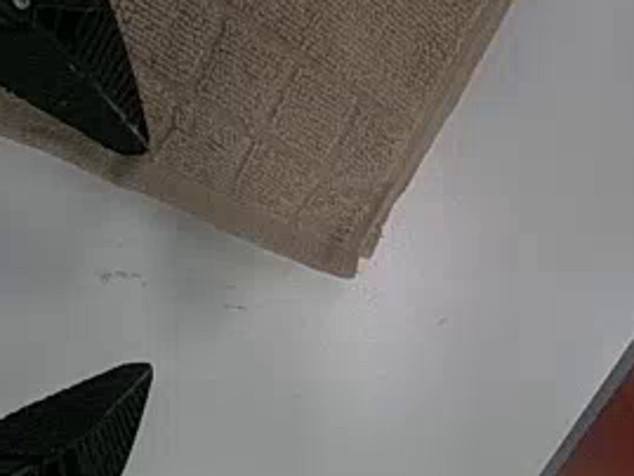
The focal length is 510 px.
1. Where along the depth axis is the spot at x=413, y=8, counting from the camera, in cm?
About 18.7 centimeters.
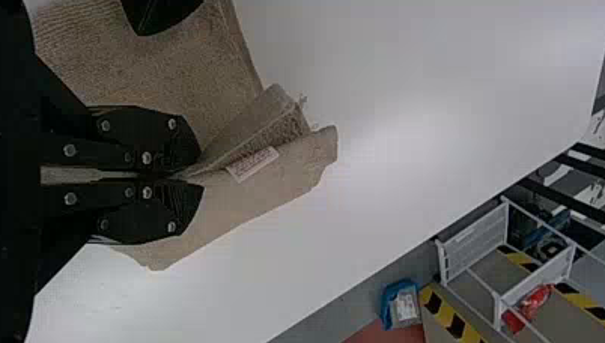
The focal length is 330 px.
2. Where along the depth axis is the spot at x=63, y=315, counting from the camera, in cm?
About 33.3 centimeters.
